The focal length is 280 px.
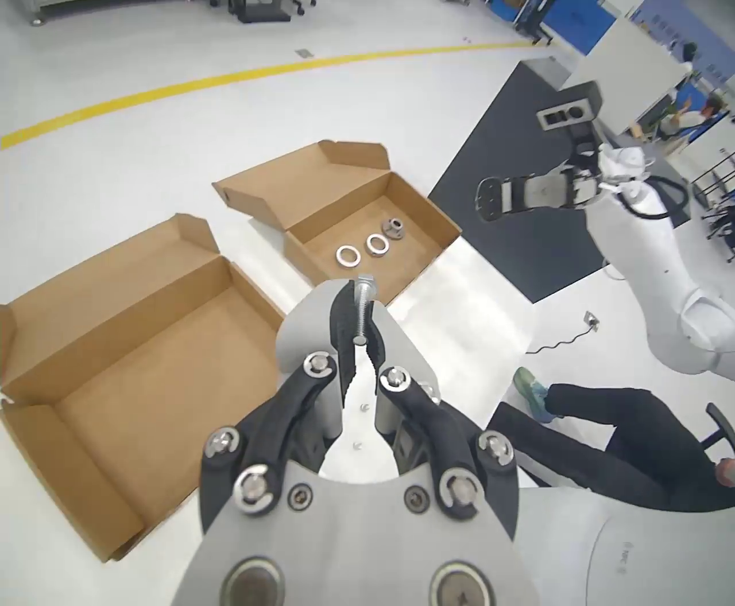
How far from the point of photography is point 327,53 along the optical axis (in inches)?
89.99

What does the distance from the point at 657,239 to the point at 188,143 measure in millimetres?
1927

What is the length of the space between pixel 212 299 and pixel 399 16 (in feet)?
15.168

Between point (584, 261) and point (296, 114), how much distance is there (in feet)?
6.234

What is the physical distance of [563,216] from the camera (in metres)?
1.003

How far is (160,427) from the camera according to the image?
35.7 cm

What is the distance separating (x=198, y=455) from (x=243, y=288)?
24.7cm

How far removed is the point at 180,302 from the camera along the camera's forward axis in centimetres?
41.0

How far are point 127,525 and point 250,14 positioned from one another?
3.329 meters

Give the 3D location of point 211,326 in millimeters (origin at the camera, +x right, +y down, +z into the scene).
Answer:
(-235, 32, 433)

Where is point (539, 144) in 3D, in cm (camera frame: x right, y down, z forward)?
(63.6, -56.7, 92.3)

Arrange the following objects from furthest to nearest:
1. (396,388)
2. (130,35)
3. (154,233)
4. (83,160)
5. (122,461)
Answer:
(130,35)
(83,160)
(154,233)
(122,461)
(396,388)

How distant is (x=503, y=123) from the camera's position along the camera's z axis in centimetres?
96.3

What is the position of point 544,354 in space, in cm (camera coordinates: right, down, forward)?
(108.0, 28.0, 155.5)

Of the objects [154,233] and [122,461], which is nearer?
[122,461]

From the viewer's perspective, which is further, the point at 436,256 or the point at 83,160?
the point at 83,160

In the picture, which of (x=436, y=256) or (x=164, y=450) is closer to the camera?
(x=164, y=450)

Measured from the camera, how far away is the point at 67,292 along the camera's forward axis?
1.484 feet

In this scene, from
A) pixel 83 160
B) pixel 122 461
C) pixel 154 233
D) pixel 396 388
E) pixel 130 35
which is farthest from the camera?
pixel 130 35

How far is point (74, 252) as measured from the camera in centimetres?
106.9

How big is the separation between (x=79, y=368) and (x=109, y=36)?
2.644 metres

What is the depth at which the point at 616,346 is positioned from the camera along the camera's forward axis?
1.795 meters

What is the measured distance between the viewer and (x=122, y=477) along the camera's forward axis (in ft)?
1.055
